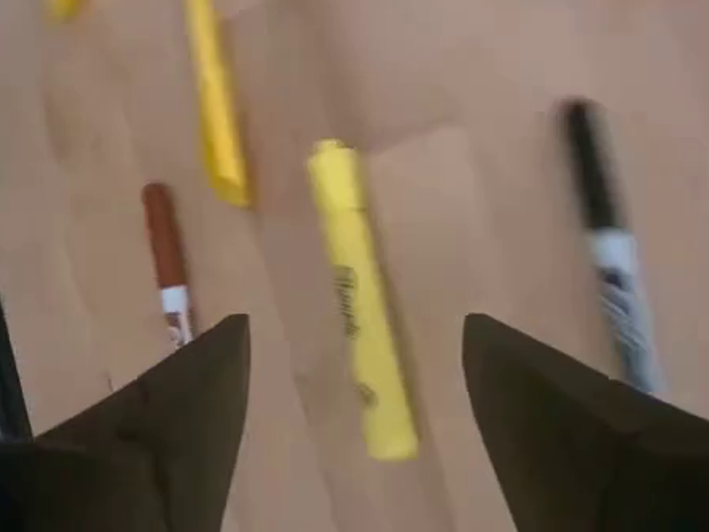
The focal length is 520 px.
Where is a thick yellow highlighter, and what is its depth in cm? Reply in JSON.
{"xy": [362, 295], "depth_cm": 19.1}
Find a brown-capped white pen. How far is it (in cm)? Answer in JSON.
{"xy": [168, 258], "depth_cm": 22.4}
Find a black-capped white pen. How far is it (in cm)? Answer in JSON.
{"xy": [609, 274], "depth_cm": 17.4}
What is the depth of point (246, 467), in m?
0.22
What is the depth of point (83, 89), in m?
0.25
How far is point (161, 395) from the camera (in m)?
0.07
